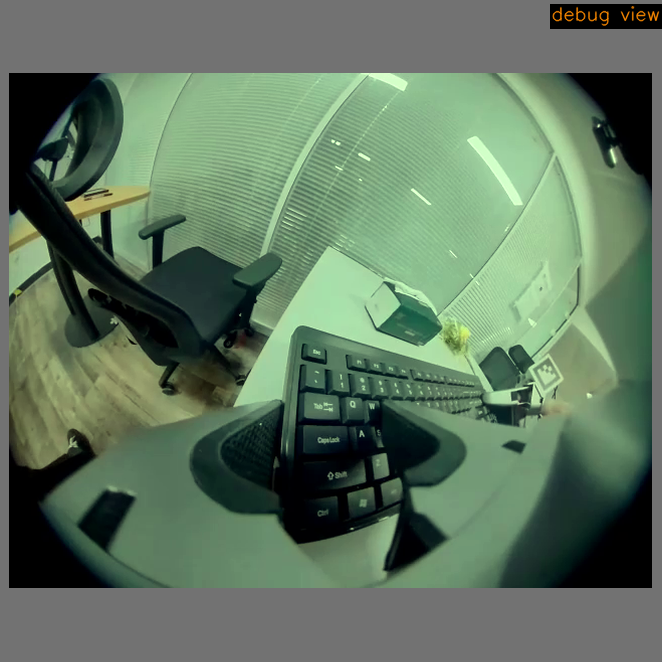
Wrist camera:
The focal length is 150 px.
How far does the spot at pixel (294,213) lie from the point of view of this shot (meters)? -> 0.592 meters
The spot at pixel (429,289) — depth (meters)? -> 0.754 meters
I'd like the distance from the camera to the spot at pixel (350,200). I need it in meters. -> 0.544 meters
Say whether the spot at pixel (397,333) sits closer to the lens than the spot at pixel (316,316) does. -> no
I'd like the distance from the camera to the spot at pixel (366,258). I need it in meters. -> 0.700 meters
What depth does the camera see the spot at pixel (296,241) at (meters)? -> 0.675 meters
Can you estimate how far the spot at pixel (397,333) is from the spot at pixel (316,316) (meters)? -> 0.170 meters
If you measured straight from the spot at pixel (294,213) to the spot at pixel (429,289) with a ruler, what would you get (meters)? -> 0.804 meters
